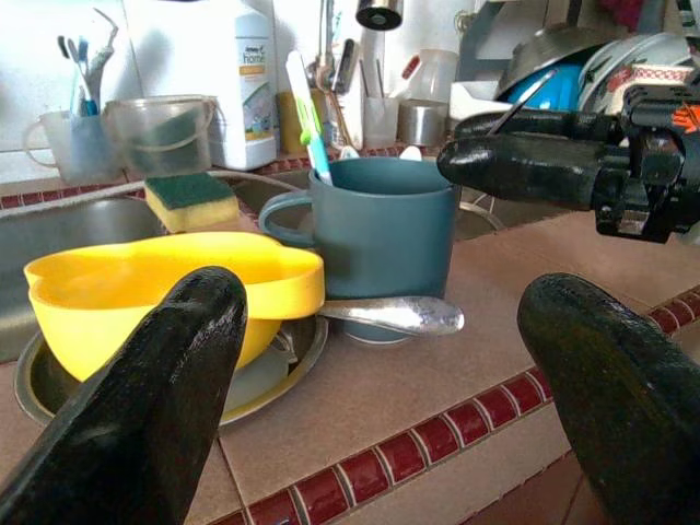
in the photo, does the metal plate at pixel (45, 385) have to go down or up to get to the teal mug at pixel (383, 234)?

up

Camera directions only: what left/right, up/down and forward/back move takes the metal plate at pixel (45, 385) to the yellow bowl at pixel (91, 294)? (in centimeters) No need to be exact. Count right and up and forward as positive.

0, 4, 3

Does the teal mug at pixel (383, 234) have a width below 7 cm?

nope

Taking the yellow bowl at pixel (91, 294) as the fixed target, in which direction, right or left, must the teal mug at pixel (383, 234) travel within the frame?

left

